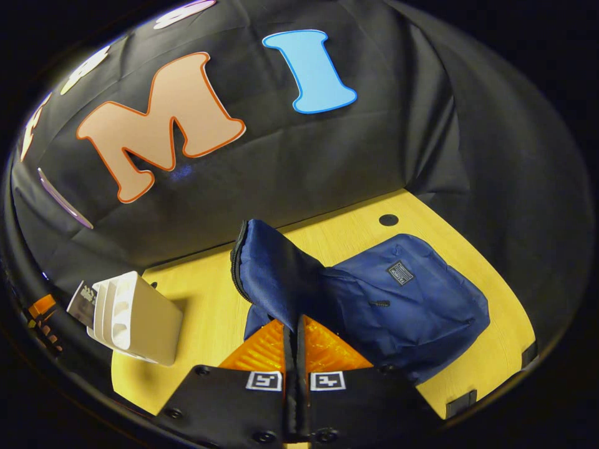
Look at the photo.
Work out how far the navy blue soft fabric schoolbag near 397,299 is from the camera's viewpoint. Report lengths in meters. 0.261 m
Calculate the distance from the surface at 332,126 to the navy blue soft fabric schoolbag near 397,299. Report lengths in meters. 0.389 m
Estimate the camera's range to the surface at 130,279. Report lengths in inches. 11.7 in
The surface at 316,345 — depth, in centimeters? 9.5 cm
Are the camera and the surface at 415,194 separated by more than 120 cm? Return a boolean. false
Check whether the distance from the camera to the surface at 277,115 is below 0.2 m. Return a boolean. false
